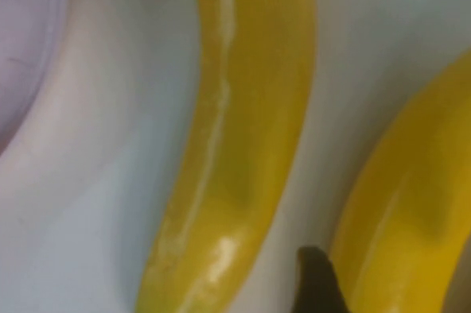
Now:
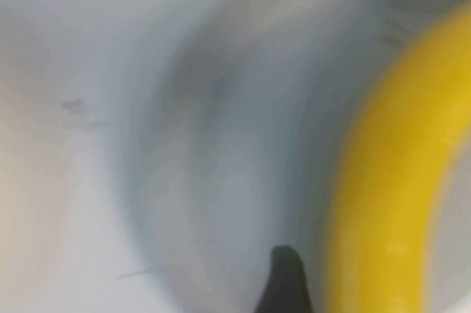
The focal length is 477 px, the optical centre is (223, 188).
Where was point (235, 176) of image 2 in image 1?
out of view
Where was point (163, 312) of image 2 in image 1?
out of view
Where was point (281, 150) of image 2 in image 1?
out of view
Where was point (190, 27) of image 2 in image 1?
out of view
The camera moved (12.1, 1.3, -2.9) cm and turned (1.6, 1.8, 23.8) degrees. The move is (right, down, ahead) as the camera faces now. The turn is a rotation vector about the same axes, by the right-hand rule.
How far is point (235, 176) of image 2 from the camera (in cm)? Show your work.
In image 1: out of view, so can't triangulate
Estimated depth ≈ 22.5 cm
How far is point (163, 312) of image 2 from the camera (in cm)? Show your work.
In image 1: out of view, so can't triangulate
Estimated depth ≈ 22.8 cm
